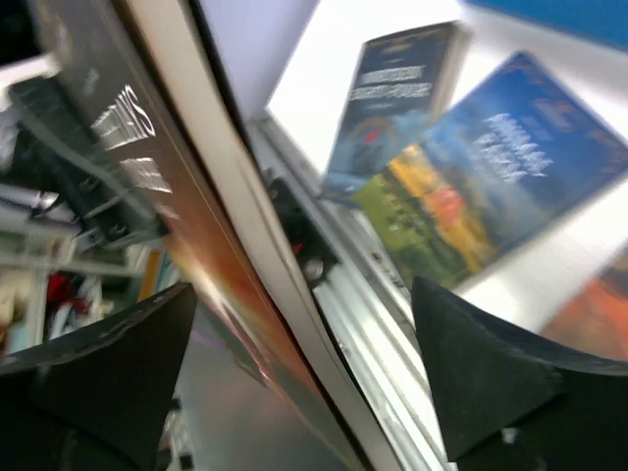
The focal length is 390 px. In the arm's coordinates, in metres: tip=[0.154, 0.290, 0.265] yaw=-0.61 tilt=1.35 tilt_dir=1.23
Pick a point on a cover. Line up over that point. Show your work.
Cover: pixel (592, 324)
Spot straight below the gripper: (302, 288)
Error right in the picture ~ 0.034 m
Error up in the picture ~ 0.000 m
Picture right, in the arm's axes = (cos(yaw), sin(yaw)) = (cos(-0.61), sin(-0.61)) = (0.820, -0.573)
Picture up, in the arm's axes = (-sin(yaw), cos(yaw)) = (0.573, 0.820)
Move = error right * picture right + error up * picture up = 0.034 * (0.820, -0.573) + 0.000 * (0.573, 0.820) = (0.028, -0.019) m
Target = tip + move = (0.154, 0.290) + (0.028, -0.019) = (0.182, 0.271) m
Length of the move = sqrt(0.028**2 + (-0.019)**2) = 0.034 m
Lined up already (within 0.02 m)? 0.034 >= 0.02, so no
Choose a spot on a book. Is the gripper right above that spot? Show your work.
Book: pixel (517, 154)
Spot straight below the gripper: (302, 288)
Error right in the picture ~ 0.012 m
Error up in the picture ~ 0.142 m
Picture right, in the arm's axes = (cos(yaw), sin(yaw)) = (cos(-0.61), sin(-0.61)) = (0.820, -0.573)
Picture up, in the arm's axes = (-sin(yaw), cos(yaw)) = (0.573, 0.820)
Move = error right * picture right + error up * picture up = 0.012 * (0.820, -0.573) + 0.142 * (0.573, 0.820) = (0.091, 0.110) m
Target = tip + move = (0.154, 0.290) + (0.091, 0.110) = (0.245, 0.400) m
Length of the move = sqrt(0.091**2 + 0.110**2) = 0.143 m
Lined up (within 0.02 m)? 0.143 >= 0.02, so no
